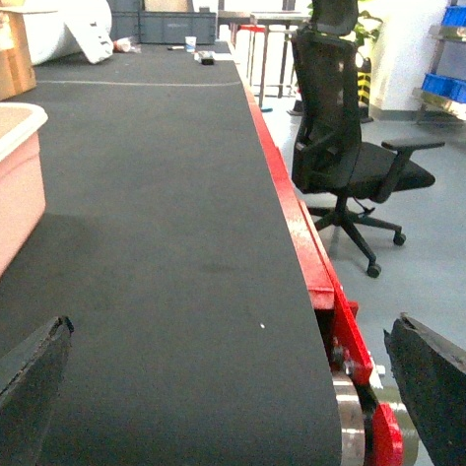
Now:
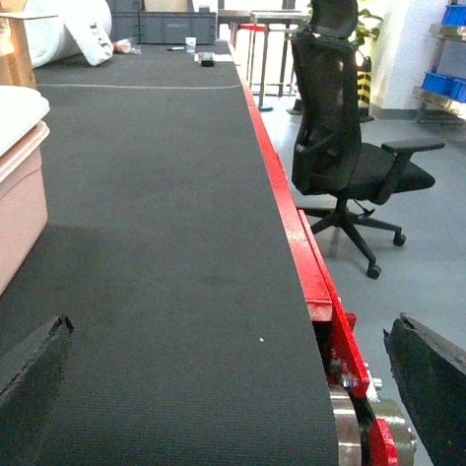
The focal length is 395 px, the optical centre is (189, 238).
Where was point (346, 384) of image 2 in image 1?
[349, 371]
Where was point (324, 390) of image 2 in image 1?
[327, 376]
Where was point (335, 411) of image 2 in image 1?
[338, 397]
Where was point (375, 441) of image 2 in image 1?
[379, 427]
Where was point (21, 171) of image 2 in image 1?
[18, 156]
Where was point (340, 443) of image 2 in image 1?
[343, 430]
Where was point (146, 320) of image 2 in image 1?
[145, 307]
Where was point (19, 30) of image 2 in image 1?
[18, 24]
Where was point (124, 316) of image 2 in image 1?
[123, 303]
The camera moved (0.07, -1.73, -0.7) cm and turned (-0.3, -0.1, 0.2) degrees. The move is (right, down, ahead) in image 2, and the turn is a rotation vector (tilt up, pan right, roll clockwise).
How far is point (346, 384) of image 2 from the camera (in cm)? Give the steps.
In image 1: (349, 371)
Lens distortion: small
Corrected for the turn = (349, 371) rotated by (0.3, 0.1, -0.2) degrees = (350, 368)
Shift in y = 368 - 384 = -16 px
Pixels from centre = 368 - 238 = 130 px
Depth = (focal length × move down - pixels from centre × move ahead) / shift = (395 × (-1.73) - 130 × (-0.7)) / (-16) = (-683.35 - (-91)) / (-16) = -592.35 / (-16) = 37.0 cm
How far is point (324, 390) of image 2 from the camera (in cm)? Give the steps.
In image 1: (327, 376)
Lens distortion: small
Corrected for the turn = (327, 376) rotated by (0.3, 0.1, -0.2) degrees = (328, 373)
Shift in y = 373 - 390 = -17 px
Pixels from centre = 373 - 238 = 135 px
Depth = (focal length × move down - pixels from centre × move ahead) / shift = (395 × (-1.73) - 135 × (-0.7)) / (-17) = (-683.35 - (-94.5)) / (-17) = -588.85 / (-17) = 34.6 cm
